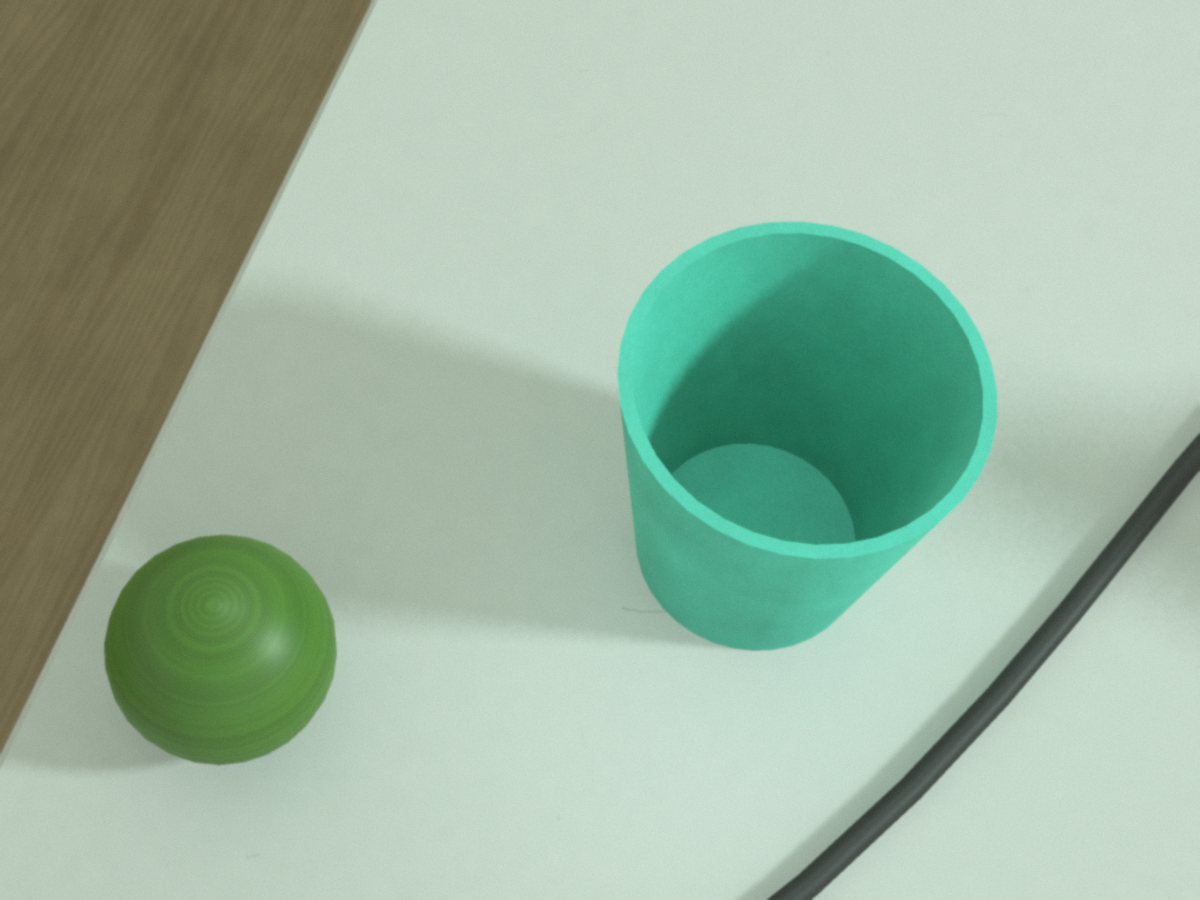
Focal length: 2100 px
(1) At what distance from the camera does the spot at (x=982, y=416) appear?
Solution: 43.2 cm
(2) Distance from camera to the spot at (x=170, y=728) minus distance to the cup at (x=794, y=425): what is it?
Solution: -6.8 cm
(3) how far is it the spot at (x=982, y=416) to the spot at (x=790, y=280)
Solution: 5.6 cm
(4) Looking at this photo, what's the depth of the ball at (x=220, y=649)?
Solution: 42.9 cm
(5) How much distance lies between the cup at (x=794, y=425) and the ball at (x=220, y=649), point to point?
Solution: 15.1 cm
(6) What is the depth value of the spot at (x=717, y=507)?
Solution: 50.2 cm
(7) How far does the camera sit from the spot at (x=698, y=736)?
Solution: 48.0 cm
